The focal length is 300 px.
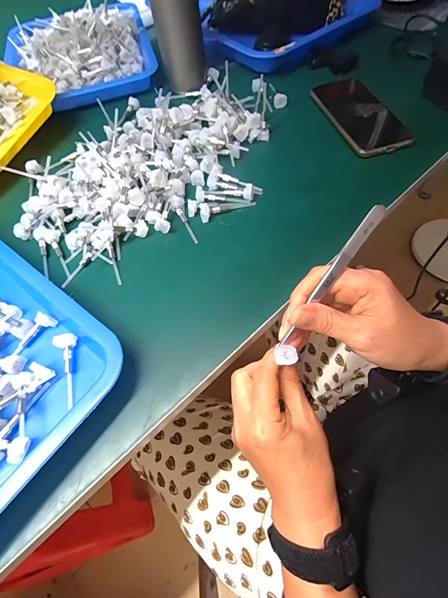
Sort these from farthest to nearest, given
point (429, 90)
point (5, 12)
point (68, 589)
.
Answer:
point (68, 589)
point (5, 12)
point (429, 90)

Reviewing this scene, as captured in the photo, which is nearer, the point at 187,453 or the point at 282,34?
the point at 187,453

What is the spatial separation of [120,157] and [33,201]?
12.0 centimetres

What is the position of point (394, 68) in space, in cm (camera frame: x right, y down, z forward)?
(24.6, -33.3, 43.2)

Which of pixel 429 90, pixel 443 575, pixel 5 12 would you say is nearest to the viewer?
pixel 443 575

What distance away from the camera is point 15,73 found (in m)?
0.439

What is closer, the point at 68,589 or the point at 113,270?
the point at 113,270

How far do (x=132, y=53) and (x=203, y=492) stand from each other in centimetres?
71.9

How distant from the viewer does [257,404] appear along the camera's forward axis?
0.231m

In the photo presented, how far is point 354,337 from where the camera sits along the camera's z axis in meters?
0.223

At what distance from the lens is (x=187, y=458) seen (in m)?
0.440

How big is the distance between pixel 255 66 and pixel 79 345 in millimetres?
505

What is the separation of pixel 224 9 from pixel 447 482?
720mm

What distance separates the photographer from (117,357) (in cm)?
24.9

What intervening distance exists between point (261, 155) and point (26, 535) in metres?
0.458

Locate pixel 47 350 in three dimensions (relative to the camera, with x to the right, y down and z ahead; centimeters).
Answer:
(-17.0, 4.9, 28.7)

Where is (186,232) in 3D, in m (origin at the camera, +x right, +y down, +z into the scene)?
(-0.044, -0.077, 0.346)

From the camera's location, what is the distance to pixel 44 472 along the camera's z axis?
23.5 cm

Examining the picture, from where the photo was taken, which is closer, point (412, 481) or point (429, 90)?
point (412, 481)

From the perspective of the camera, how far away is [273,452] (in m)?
0.219

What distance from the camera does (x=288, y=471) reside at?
0.220 metres

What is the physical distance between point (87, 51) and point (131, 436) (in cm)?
59.8

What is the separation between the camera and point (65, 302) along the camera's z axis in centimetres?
27.5
